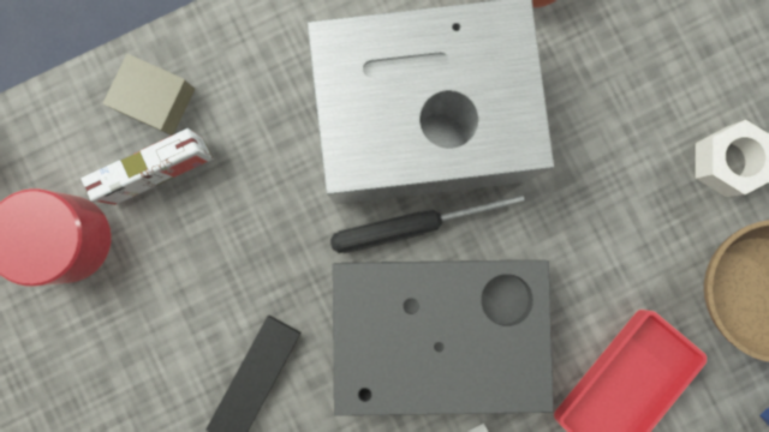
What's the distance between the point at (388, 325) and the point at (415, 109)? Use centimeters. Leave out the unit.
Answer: 10.2
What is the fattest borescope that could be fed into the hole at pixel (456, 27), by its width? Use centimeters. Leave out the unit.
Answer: 0.4
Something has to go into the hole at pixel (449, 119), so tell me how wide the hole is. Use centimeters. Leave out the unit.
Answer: 2.6
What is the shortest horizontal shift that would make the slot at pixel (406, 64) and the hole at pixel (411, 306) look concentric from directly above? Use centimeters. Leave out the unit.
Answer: 10.7
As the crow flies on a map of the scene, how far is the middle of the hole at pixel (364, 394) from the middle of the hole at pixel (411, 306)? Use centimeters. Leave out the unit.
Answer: 4.7
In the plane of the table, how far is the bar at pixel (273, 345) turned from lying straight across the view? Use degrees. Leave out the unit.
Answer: 62
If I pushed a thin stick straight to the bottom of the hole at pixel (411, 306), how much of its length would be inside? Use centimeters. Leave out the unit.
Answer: 0.4
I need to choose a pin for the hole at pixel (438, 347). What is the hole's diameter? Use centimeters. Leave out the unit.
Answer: 0.5
